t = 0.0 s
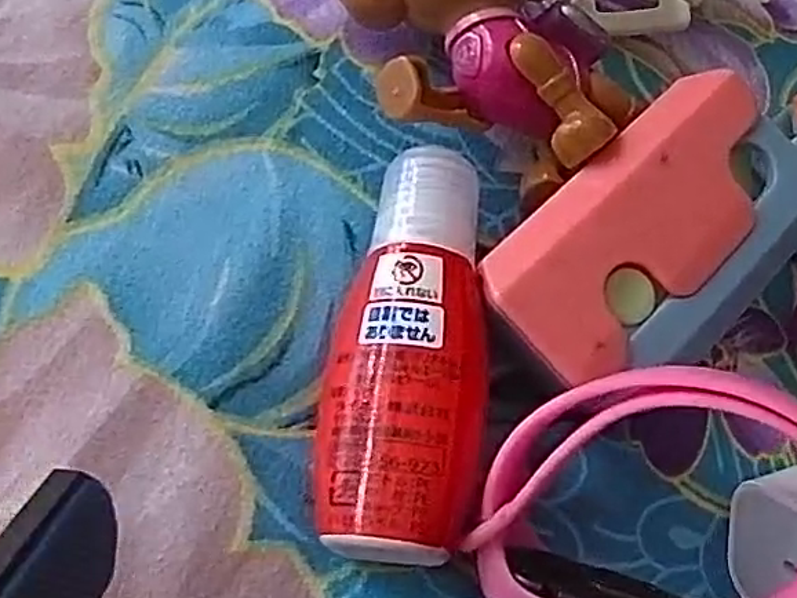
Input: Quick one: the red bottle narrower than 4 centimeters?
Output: Yes.
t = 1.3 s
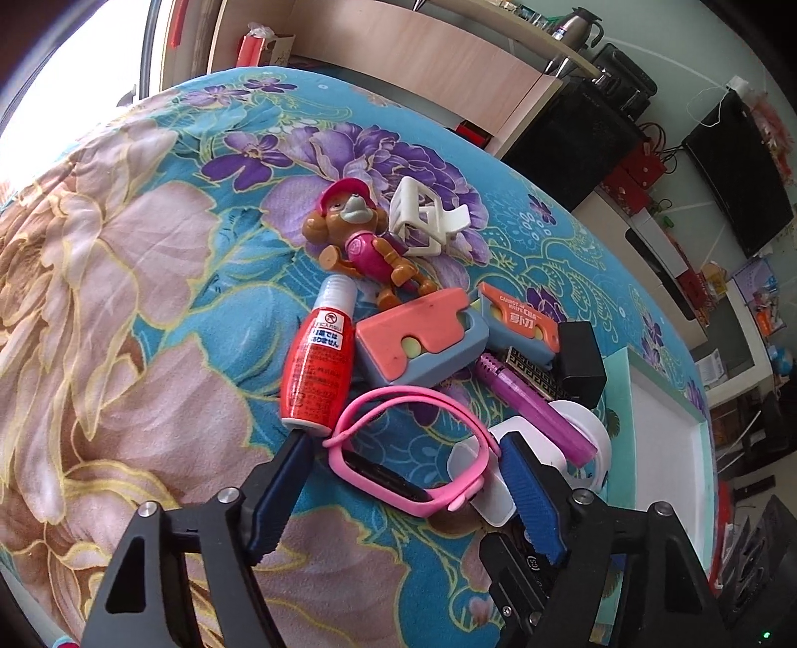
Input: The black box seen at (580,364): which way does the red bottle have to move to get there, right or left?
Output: Right.
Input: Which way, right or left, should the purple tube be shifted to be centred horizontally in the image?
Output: Left.
